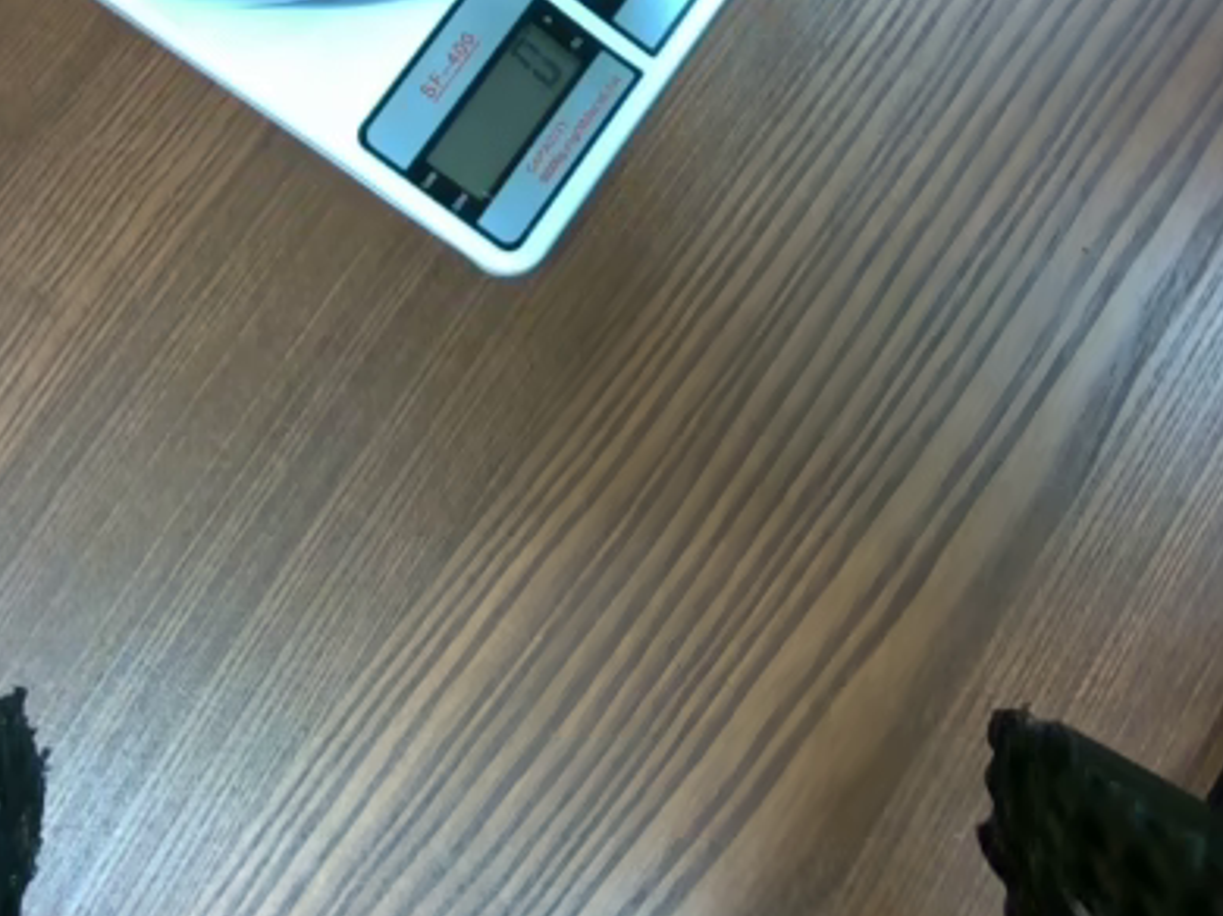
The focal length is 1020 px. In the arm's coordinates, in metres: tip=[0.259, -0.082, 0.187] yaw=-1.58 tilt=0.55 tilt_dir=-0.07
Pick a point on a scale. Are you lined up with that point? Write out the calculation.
Scale: at (465, 79)
Where the gripper would land: (503, 583)
Gap right in the picture ≈ -0.012 m
Gap up in the picture ≈ 0.142 m
Picture right, in the arm's axes = (cos(yaw), sin(yaw)) = (cos(-1.58), sin(-1.58)) = (-0.009, -1.000)
Picture up, in the arm's axes = (-sin(yaw), cos(yaw)) = (1.000, -0.009)
Move = gap right × picture right + gap up × picture up = -0.012 × (-0.009, -1.000) + 0.142 × (1.000, -0.009) = (0.142, 0.011) m
Target = tip + move = (0.259, -0.082) + (0.142, 0.011) = (0.401, -0.071) m
Length of the move = √(0.142² + 0.011²) = 0.142 m
Lined up (within 0.02 m)? 0.142 ≥ 0.02, so no
